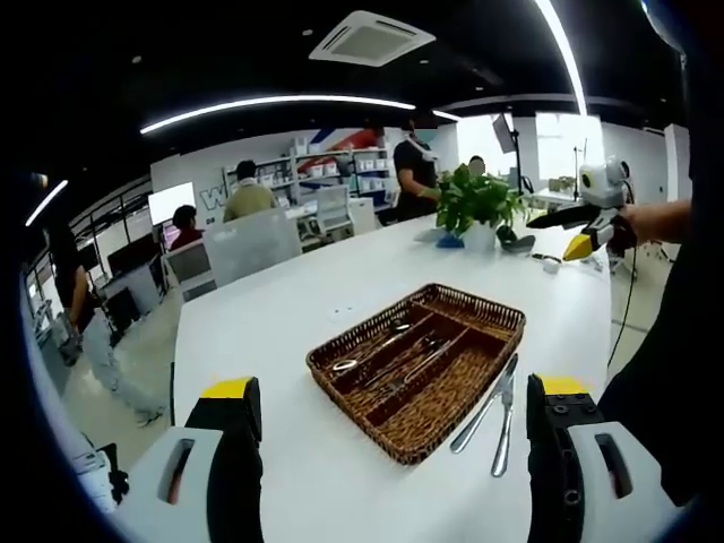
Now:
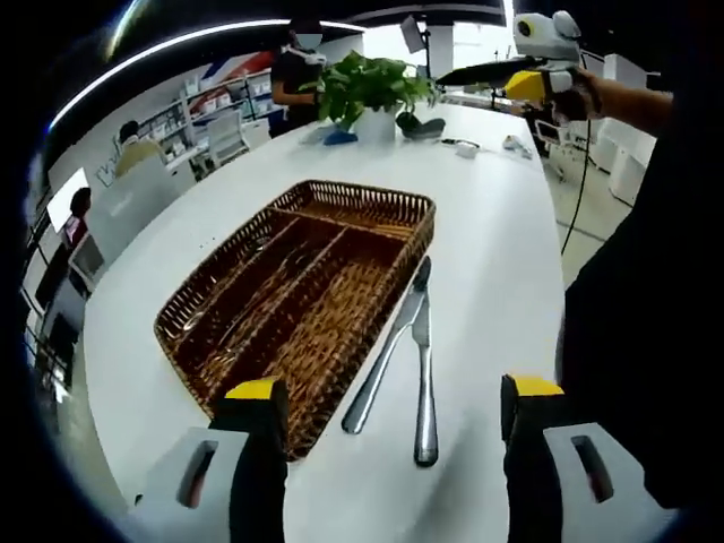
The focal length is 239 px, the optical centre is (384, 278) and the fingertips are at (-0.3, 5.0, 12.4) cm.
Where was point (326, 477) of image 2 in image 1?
[433, 475]
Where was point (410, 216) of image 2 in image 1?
[507, 323]
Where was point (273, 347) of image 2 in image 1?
[410, 395]
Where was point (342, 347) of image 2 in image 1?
[458, 402]
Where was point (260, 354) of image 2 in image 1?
[402, 398]
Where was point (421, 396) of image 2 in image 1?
[501, 436]
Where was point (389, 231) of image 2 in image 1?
[495, 333]
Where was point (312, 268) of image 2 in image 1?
[445, 352]
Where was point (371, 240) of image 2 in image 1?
[483, 338]
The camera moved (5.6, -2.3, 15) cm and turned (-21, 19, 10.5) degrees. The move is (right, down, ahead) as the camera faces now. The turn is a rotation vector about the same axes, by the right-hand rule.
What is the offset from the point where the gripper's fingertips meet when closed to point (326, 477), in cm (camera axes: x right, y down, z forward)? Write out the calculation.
Same point in image 1: (433, 475)
Lens distortion: large, but it has little effect on this depth
Corrected for the turn = (433, 475) rotated by (21, -19, -10.5) degrees = (372, 352)
Disparity in y = 352 - 477 = -125 px
Pixels from centre = 352 - 278 = 74 px
Depth = (focal length * move down - pixels from centre * move ahead) / disparity = (239 * (-2.3) - 74 * 15) / (-125) = (-549.7 - 1110) / (-125) = -1659.7 / (-125) = 13.3 cm
Right of the camera ~ -4.5 cm
Down from the camera ~ 15.6 cm
From the fingertips = (right, down, depth) - fingertips = (-4.5, 15.6, 13.3) - (-0.3, 5.0, 12.4) = (-4.2, 10.6, 0.9) cm
If I closed now, would that point be between the fingertips? no
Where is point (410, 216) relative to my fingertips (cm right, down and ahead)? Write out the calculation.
Same point in image 1: (507, 323)
Lens distortion: too large to triangulate
Depth ~ 34.2 cm
Right of the camera ~ 3.8 cm
Down from the camera ~ -9.1 cm
From the fingertips = (right, down, depth) - fingertips = (3.8, -9.1, 34.2) - (-0.3, 5.0, 12.4) = (4.1, -14.1, 21.8) cm
If I closed now, would that point be between the fingertips? no
